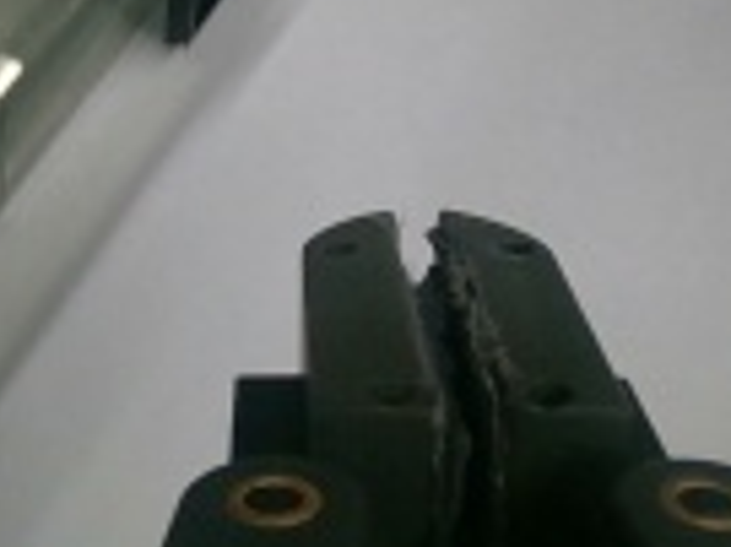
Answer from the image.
3D dist point 278,316 to point 224,506 = 13 centimeters
point 251,78 compared to point 224,506, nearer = Point 224,506
range point 175,398 to point 251,78 = 6 centimeters
distance from camera to point 175,398 = 19 centimeters
3D dist point 490,62 to point 668,316 = 6 centimeters
point 490,62 depth from viewpoint = 23 centimeters
